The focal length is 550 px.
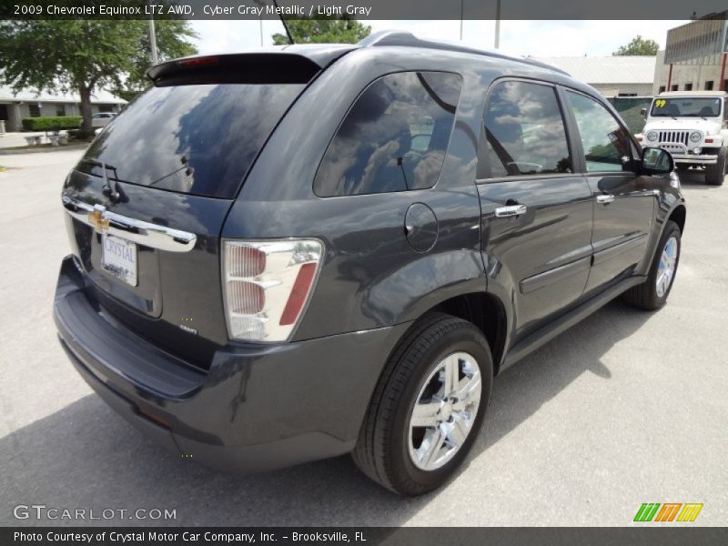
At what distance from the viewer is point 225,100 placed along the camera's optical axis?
2.12 meters

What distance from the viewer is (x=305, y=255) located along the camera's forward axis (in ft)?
5.81

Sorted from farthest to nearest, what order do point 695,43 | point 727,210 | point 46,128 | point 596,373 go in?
point 46,128, point 695,43, point 727,210, point 596,373

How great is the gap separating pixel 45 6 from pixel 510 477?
31108mm

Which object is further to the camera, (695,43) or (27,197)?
(695,43)

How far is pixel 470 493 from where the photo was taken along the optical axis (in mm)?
2424

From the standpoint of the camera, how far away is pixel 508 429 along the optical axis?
2.91 metres

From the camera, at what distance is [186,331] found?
196 centimetres

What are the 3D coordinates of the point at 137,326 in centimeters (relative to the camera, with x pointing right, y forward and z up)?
(-92, 222, -22)

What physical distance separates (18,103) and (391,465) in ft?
199

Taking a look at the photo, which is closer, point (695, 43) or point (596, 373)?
point (596, 373)

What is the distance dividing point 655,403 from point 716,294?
2562 mm

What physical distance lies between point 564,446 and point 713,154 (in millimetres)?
12200

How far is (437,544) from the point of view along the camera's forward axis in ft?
7.02

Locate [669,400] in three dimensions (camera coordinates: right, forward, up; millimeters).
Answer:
(1785, 3195, -747)

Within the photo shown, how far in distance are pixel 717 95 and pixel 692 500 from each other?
14.0m

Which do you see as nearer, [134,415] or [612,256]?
[134,415]

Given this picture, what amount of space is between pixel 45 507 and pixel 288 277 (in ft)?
5.21

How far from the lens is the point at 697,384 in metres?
3.40

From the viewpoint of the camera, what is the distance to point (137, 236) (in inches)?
79.0

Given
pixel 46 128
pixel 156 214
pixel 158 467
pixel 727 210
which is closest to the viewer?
pixel 156 214

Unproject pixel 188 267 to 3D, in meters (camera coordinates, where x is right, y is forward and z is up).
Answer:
(-0.60, 1.86, 0.02)

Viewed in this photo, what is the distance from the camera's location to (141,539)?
2174 mm
